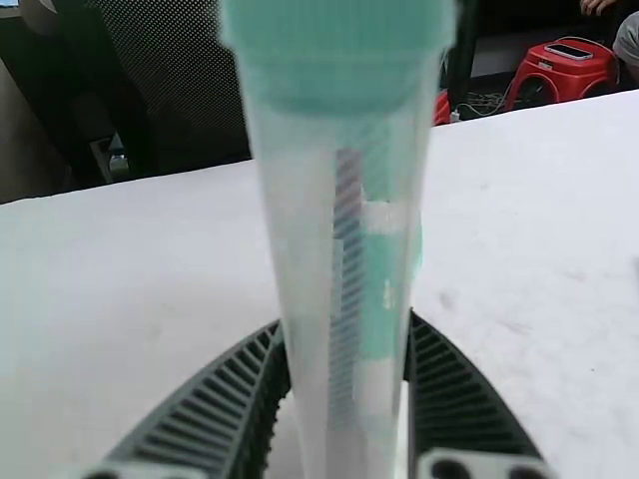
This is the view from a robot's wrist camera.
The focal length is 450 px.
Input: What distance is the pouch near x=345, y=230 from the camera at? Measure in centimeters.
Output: 8.9 centimeters or so.
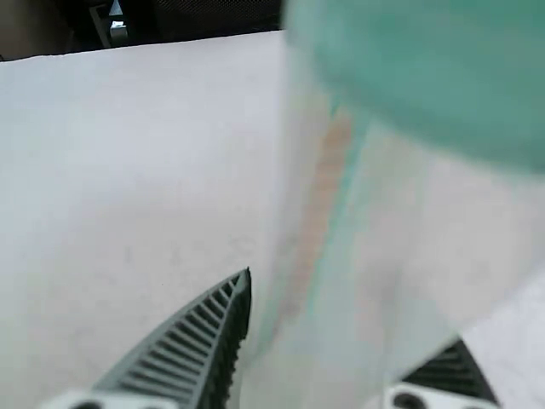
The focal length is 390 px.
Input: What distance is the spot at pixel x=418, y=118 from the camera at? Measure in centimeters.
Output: 23.7 centimeters or so.
